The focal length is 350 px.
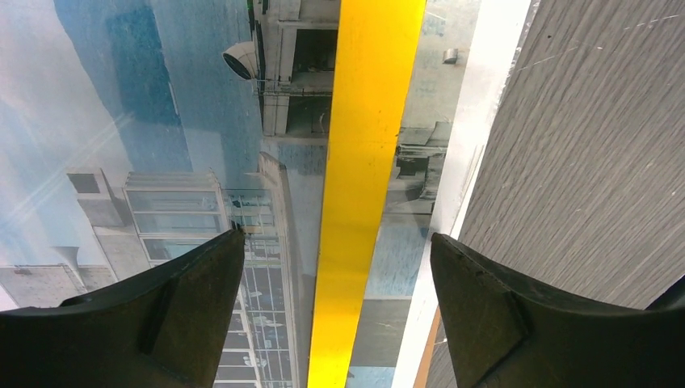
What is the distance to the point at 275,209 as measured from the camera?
14.2cm

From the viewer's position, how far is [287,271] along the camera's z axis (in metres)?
0.164

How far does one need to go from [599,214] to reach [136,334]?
18.1 cm

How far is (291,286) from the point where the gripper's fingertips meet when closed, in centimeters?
4.0

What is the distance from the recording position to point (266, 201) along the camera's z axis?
140 mm

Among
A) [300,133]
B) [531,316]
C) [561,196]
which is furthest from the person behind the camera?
[561,196]

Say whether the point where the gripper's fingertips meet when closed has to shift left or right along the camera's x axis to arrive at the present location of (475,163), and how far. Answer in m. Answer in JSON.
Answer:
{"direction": "right", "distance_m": 0.055}

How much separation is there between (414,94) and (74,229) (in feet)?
0.486

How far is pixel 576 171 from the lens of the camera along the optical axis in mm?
141

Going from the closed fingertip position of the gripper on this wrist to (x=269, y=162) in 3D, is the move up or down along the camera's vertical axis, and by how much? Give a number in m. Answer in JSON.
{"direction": "up", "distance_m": 0.030}

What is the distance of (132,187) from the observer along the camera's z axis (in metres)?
0.134

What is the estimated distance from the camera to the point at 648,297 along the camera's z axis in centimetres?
19.3

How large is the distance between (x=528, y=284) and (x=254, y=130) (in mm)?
96

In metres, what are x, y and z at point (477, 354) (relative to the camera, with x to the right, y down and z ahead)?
(0.038, 0.044, 0.097)

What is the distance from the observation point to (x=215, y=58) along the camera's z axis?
0.107 m

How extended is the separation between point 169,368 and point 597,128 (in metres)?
0.161

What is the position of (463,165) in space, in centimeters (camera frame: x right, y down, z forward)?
(4.7, -1.2, 13.6)

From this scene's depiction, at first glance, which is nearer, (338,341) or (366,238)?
(366,238)

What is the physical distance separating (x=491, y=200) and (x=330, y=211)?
75 mm

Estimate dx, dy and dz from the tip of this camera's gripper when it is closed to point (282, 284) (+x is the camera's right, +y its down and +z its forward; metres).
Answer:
(-0.027, 0.025, 0.020)

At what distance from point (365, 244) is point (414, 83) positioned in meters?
0.057

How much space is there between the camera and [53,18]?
0.324 feet

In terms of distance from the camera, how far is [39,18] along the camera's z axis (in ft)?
0.324

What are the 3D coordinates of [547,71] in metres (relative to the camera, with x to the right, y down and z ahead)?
(0.069, -0.042, 0.117)

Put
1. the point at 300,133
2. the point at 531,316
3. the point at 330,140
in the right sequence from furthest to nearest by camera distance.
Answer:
1. the point at 300,133
2. the point at 330,140
3. the point at 531,316

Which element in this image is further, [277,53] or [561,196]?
[561,196]

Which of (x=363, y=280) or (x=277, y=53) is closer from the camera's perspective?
(x=277, y=53)
